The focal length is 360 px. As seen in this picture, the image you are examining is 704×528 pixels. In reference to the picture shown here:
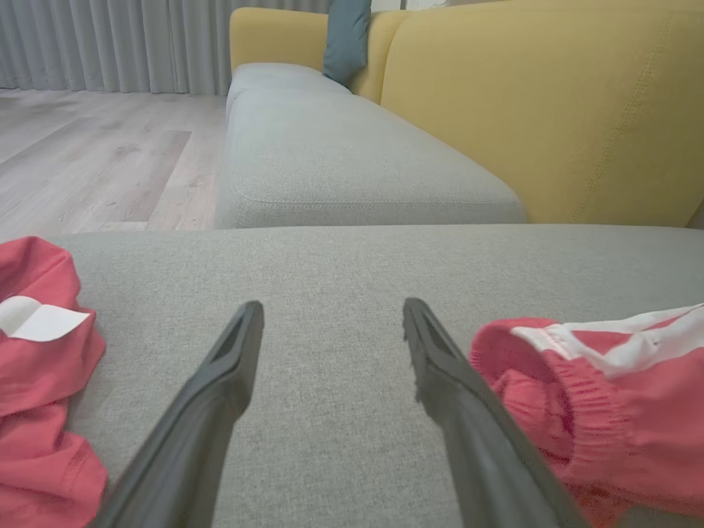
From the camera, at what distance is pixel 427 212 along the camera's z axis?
620 millimetres

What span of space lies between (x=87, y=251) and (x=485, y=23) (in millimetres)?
994

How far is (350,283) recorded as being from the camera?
30.3 cm

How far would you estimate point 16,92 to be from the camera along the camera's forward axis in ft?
8.972

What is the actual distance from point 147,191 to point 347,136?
0.951 m

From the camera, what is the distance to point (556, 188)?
684 millimetres

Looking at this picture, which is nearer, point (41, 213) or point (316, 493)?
point (316, 493)

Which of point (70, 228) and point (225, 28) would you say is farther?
point (225, 28)

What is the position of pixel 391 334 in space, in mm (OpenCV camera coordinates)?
(28, 50, 252)

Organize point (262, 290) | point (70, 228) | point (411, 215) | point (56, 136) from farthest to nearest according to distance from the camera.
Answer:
point (56, 136)
point (70, 228)
point (411, 215)
point (262, 290)

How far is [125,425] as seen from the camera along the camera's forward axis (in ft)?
0.574

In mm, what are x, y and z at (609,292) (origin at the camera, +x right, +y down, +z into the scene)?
(231, 26, 328)

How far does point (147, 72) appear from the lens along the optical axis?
10.198 feet

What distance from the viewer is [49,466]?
13.8 centimetres

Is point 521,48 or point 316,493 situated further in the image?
point 521,48

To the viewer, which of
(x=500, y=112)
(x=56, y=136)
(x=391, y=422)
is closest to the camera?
(x=391, y=422)

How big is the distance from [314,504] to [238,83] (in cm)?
194.0

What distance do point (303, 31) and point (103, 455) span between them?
111.42 inches

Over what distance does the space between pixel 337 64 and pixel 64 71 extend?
2.745m

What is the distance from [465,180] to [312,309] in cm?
51.8

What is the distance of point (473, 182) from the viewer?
69.0 cm

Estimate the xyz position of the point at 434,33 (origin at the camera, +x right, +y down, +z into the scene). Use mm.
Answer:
(250, -701, 1118)

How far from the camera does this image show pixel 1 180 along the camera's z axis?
1287 millimetres
